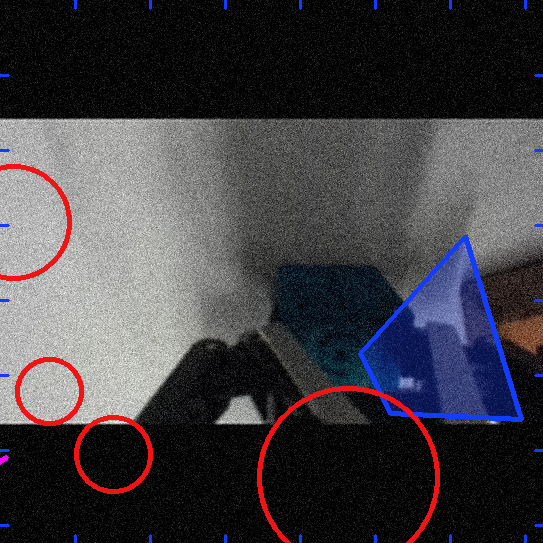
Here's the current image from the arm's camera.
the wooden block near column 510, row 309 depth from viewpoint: 140 mm
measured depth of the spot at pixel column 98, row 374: 203 mm
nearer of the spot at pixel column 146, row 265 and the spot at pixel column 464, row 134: The spot at pixel column 464, row 134
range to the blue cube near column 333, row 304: 124 mm
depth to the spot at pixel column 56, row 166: 151 mm
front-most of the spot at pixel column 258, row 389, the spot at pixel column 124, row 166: The spot at pixel column 258, row 389
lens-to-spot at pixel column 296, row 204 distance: 153 mm
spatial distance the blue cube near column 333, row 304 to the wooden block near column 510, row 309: 89 mm
